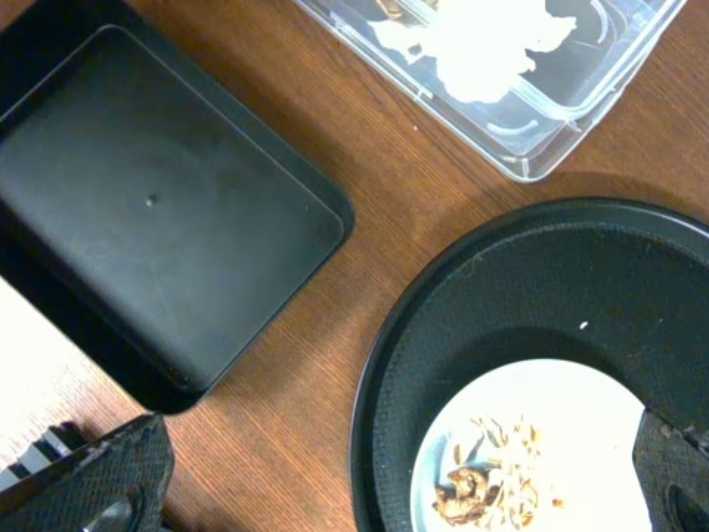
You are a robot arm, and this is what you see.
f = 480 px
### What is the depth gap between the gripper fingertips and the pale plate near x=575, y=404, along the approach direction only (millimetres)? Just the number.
197

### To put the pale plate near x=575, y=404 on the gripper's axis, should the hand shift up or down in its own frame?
down

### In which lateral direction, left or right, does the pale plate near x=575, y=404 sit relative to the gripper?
right

